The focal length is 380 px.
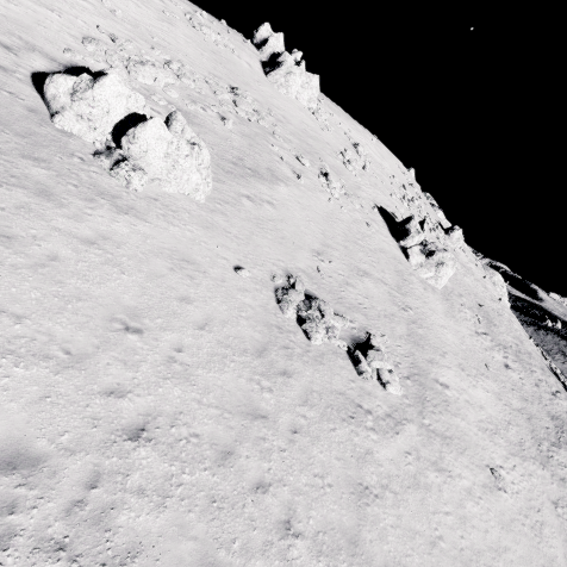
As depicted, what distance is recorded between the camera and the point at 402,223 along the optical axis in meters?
33.9

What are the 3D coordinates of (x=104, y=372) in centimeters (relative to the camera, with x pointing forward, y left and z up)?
(879, 422, -209)

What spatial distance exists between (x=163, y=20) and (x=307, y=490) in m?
34.2

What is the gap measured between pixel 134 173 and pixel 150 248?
133 inches

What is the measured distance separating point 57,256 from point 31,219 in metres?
1.48

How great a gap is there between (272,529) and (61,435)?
507cm

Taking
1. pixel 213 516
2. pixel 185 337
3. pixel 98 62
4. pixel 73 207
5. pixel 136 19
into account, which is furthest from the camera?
pixel 136 19

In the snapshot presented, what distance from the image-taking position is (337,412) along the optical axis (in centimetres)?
1311

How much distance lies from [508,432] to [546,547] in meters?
6.52

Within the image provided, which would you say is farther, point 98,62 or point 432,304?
point 432,304

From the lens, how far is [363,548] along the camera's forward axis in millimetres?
9833

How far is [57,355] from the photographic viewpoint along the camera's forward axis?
836 centimetres

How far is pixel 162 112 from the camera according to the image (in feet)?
67.9

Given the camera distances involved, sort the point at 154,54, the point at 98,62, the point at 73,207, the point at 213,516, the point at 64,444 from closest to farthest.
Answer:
the point at 64,444
the point at 213,516
the point at 73,207
the point at 98,62
the point at 154,54

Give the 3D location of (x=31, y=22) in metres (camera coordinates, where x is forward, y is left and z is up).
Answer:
(18.65, 12.31, 12.74)

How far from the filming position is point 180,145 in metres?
15.2

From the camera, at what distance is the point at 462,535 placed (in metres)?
12.8

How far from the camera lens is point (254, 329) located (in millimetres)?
13457

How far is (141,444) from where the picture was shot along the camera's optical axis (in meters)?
8.08

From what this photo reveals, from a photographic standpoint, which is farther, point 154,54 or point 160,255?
point 154,54

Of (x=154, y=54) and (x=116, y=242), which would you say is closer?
(x=116, y=242)

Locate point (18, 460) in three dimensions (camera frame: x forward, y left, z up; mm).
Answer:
(6556, 4712, -3150)

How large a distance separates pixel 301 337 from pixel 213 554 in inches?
334
